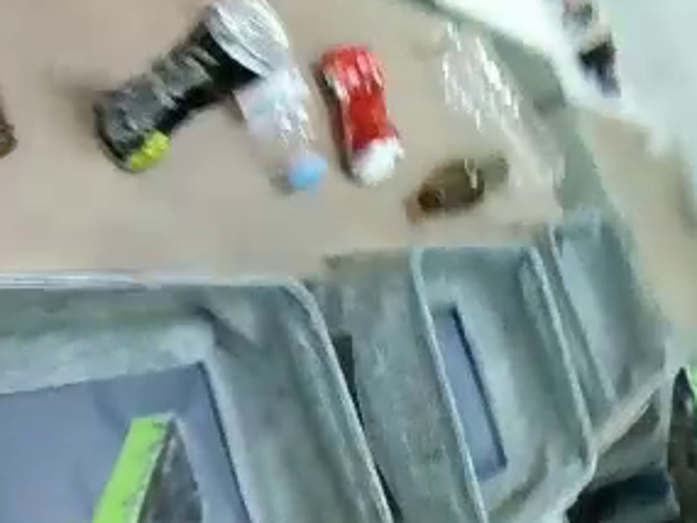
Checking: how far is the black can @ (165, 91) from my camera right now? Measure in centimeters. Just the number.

51.3

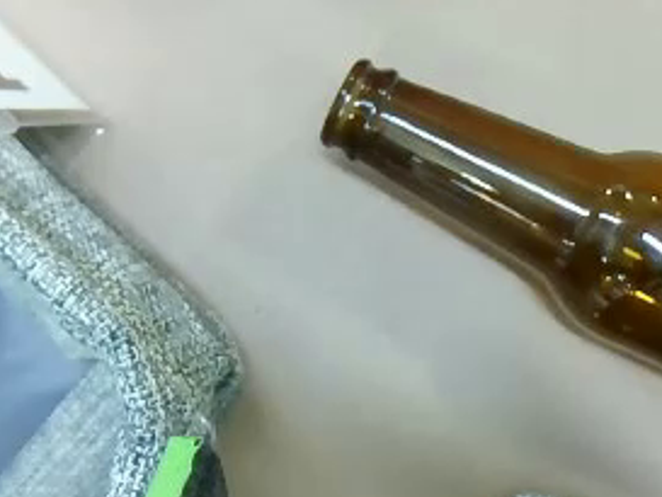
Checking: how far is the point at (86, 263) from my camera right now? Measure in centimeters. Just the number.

17.6

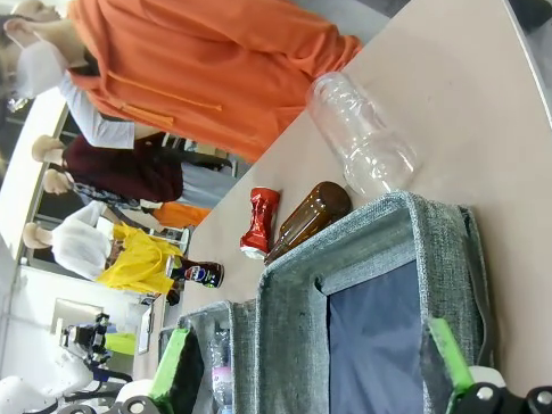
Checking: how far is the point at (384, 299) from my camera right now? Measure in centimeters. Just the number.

42.1

